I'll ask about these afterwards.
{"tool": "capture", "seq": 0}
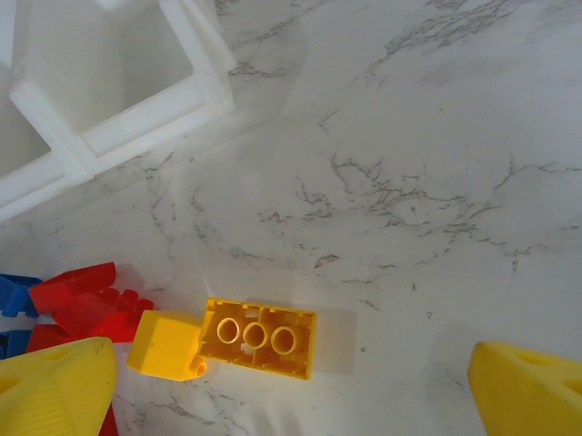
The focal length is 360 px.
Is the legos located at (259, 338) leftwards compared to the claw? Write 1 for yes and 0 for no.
1
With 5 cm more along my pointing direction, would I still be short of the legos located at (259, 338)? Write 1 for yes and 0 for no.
1
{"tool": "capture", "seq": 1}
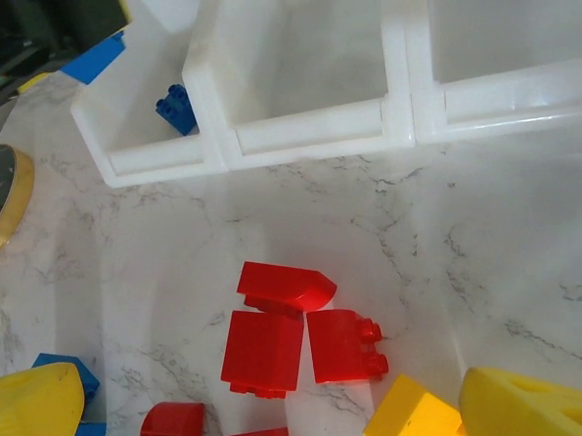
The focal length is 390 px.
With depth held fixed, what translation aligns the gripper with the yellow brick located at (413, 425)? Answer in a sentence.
The lateral and vertical move bringing the gripper in line with the yellow brick located at (413, 425) is 6.0 cm right and 6.6 cm down.
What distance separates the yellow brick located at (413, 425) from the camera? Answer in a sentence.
The yellow brick located at (413, 425) sits 16.0 cm from the camera.
